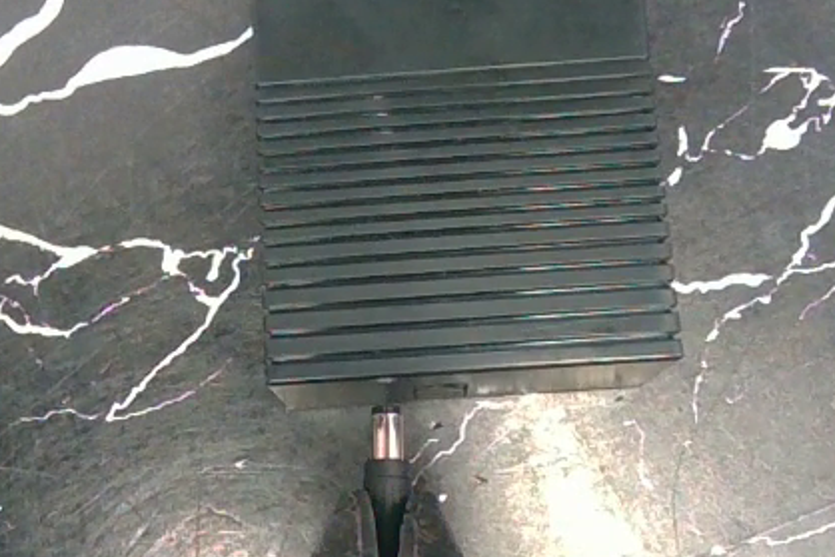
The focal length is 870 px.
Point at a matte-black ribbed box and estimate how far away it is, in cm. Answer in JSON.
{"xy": [468, 242], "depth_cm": 13.7}
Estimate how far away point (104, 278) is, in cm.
16.6
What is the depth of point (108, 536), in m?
0.16
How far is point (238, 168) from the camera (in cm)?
16.7
